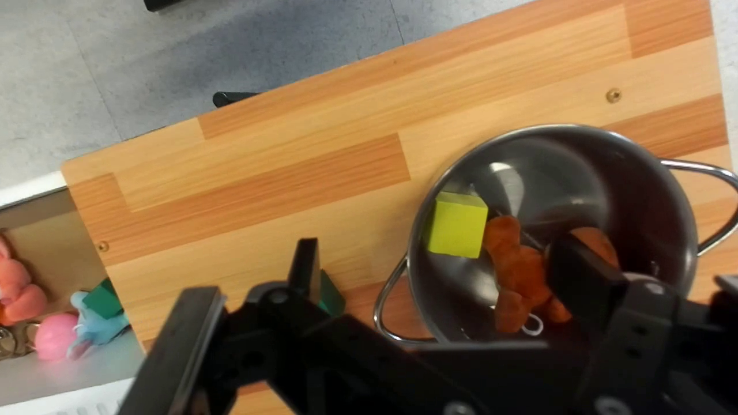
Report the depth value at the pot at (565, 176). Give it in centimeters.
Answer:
25.0
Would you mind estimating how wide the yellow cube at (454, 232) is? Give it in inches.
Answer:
1.2
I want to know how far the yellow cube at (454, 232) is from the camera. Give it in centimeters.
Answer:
24.2
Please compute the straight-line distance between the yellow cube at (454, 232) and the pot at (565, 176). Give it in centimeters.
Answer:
7.5
